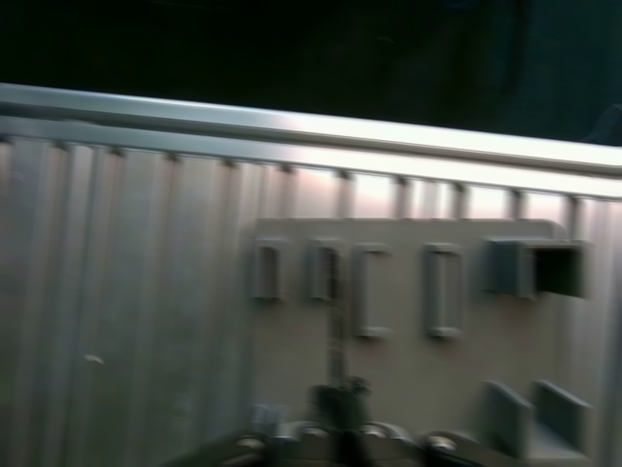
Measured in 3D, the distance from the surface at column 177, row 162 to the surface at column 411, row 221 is 16.3 centimeters.
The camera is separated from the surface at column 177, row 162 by 26.3 centimeters.
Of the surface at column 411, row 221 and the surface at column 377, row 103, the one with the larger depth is the surface at column 377, row 103.
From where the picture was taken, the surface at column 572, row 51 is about 107.8 centimeters away.
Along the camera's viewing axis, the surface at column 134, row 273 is 25.9 centimeters out.
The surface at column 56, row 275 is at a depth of 26.0 centimeters.
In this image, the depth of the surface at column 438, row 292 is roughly 24.4 centimeters.
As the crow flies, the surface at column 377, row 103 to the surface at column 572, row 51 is 58.1 centimeters.
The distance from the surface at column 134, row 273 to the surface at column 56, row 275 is 5.4 centimeters.
